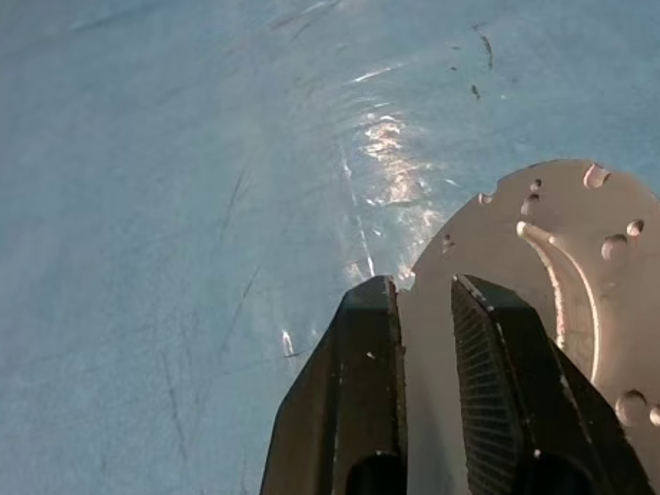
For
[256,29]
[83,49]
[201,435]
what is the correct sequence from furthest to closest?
1. [83,49]
2. [256,29]
3. [201,435]

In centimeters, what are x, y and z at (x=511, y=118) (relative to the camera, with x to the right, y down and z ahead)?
(8.2, -5.9, 24.8)

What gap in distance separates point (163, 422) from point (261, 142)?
14.4cm

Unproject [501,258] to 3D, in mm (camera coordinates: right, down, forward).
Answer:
(37, 2, 120)

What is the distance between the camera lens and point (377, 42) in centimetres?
31.2

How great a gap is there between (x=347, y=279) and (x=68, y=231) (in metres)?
0.156

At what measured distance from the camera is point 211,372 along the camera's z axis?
215mm

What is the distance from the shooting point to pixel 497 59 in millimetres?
275

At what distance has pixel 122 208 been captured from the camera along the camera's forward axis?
29.0 centimetres

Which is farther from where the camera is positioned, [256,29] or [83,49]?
[83,49]

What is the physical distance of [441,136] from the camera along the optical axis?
0.831ft

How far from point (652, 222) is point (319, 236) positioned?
0.511 ft

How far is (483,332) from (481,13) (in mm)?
271

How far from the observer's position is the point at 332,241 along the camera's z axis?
0.776 ft

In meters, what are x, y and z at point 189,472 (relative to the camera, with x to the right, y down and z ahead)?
(-0.047, 0.077, 0.194)

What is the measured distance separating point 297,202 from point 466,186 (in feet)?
0.248

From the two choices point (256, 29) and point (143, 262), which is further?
point (256, 29)

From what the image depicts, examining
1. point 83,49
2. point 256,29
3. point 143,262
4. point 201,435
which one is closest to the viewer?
point 201,435

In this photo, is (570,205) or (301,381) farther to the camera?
(570,205)

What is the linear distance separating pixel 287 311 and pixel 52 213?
0.157m

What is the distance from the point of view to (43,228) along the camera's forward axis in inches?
11.75

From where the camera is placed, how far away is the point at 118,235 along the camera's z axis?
278mm

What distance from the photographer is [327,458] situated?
63 mm
